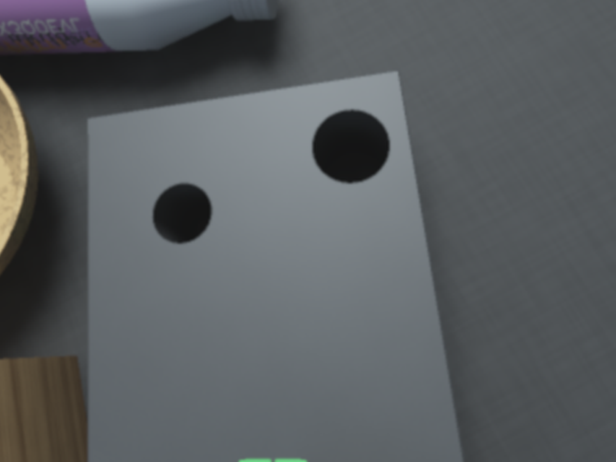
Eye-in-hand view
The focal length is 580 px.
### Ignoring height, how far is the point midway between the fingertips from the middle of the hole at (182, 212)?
~7 cm.

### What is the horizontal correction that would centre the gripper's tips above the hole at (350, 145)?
~8 cm.

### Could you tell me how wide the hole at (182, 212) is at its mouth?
~2 cm.

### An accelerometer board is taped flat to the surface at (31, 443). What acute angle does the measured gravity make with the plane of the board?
~0°.

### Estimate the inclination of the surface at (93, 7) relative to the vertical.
~38°.

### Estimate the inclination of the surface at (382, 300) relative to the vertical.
~90°.

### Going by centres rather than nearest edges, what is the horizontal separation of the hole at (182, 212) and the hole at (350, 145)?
~5 cm.

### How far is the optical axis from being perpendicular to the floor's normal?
~78°.

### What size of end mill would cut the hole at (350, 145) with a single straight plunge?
~2 cm.

